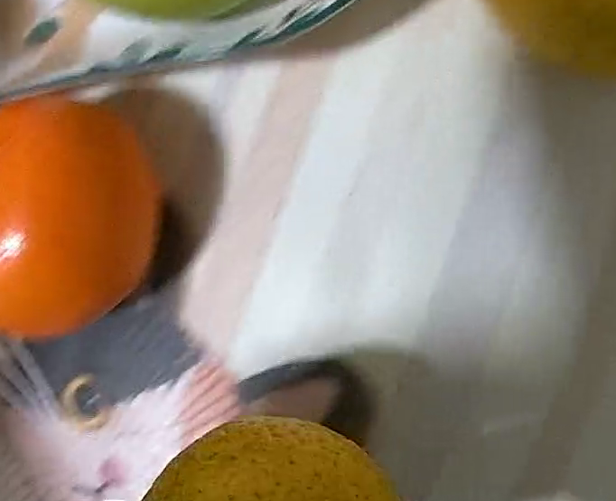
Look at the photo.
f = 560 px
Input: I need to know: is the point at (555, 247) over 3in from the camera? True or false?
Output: True
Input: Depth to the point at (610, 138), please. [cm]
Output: Around 13.2cm
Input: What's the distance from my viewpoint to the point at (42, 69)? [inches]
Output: Around 5.7in
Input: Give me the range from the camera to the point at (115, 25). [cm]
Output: Around 15.3cm
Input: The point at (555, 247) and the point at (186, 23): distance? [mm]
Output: Around 106mm
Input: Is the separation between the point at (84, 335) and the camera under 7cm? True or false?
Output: False
